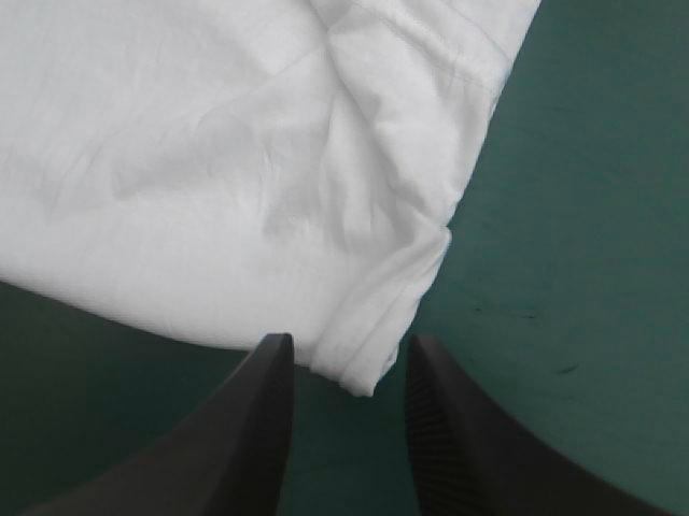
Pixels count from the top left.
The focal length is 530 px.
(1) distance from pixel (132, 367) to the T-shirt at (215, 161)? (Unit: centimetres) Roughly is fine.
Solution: 9 centimetres
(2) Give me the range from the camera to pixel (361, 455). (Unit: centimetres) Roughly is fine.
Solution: 20 centimetres
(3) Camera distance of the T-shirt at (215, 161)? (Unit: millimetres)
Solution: 226 millimetres
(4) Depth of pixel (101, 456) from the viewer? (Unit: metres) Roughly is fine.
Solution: 0.21 metres
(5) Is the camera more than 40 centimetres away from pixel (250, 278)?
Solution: nope
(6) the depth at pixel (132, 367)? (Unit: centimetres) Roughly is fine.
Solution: 22 centimetres
